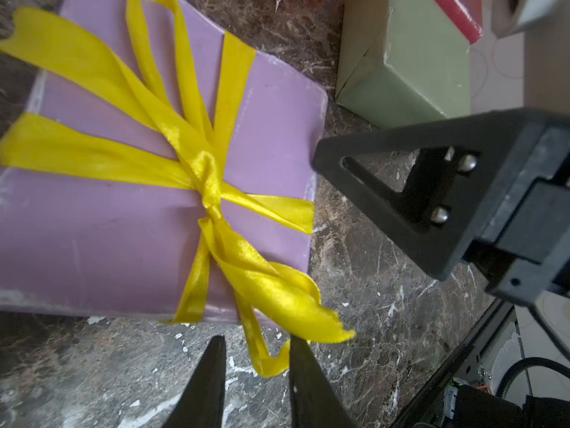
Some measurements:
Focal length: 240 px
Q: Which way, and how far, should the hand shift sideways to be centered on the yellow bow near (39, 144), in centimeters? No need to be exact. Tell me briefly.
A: About 7 centimetres left.
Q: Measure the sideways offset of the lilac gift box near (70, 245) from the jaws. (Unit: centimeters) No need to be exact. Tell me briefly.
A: About 6 centimetres left, I think.
